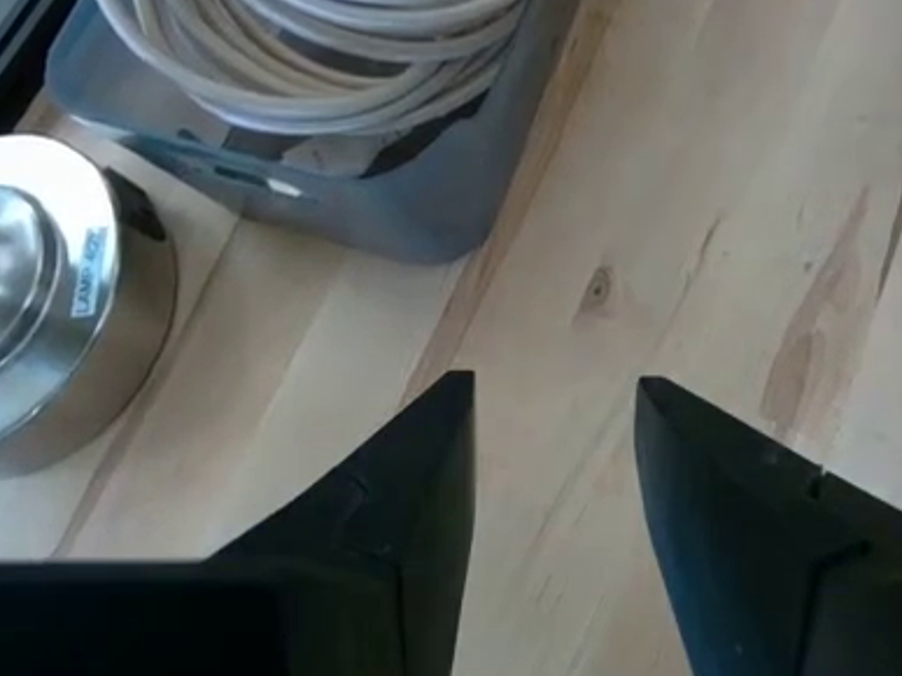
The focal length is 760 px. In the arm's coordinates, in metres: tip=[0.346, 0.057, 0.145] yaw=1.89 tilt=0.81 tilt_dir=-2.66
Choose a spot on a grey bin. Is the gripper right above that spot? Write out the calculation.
Grey bin: at (416, 210)
Spot straight below the gripper: (596, 531)
Offset right in the image ~ -0.048 m
Offset up in the image ~ 0.090 m
Image right, in the arm's axes = (cos(yaw), sin(yaw)) = (cos(1.89), sin(1.89)) = (-0.314, 0.949)
Image up, in the arm's axes = (-sin(yaw), cos(yaw)) = (-0.949, -0.314)
Move = offset right * image right + offset up * image up = -0.048 * (-0.314, 0.949) + 0.090 * (-0.949, -0.314) = (-0.070, -0.074) m
Goal = tip + move = (0.346, 0.057) + (-0.070, -0.074) = (0.276, -0.017) m
Distance to move = sqrt((-0.070)**2 + (-0.074)**2) = 0.102 m
Lined up (within 0.02 m)? 0.102 >= 0.02, so no
